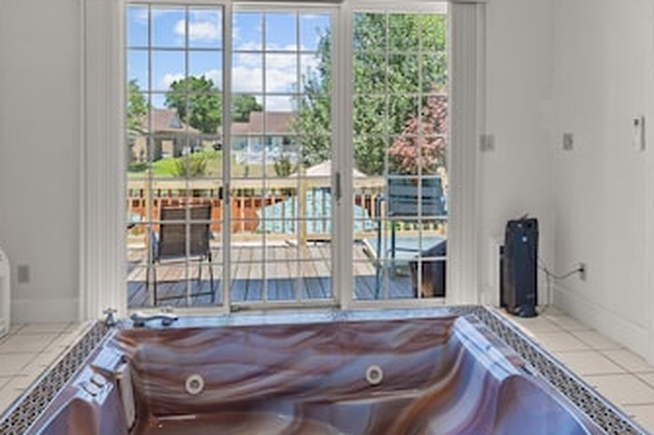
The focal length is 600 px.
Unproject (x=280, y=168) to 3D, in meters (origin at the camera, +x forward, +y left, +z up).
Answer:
(3.93, 0.31, 0.33)

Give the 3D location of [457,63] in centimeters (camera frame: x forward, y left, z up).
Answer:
(385, -86, 102)

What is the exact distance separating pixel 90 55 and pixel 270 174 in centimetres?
133

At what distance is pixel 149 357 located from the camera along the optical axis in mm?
2690

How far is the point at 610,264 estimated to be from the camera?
343cm

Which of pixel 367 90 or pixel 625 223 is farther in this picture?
pixel 367 90

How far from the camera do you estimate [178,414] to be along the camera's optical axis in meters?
2.70

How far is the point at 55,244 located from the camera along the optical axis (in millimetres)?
3694

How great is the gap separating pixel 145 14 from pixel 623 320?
3.34 m

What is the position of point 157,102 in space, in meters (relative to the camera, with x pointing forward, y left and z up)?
(3.74, 1.09, 0.74)

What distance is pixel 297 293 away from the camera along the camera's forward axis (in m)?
4.10

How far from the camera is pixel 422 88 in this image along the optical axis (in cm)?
396

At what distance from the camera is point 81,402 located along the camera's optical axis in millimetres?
2112

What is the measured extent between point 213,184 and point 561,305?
7.88ft

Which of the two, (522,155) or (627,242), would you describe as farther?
(522,155)

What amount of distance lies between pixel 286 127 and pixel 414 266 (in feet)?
4.24

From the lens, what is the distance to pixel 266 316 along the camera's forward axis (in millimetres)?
2879

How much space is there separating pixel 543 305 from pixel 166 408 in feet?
8.39

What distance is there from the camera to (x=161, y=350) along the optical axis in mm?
2707

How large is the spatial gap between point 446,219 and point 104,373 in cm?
245

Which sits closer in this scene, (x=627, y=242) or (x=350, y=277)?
(x=627, y=242)
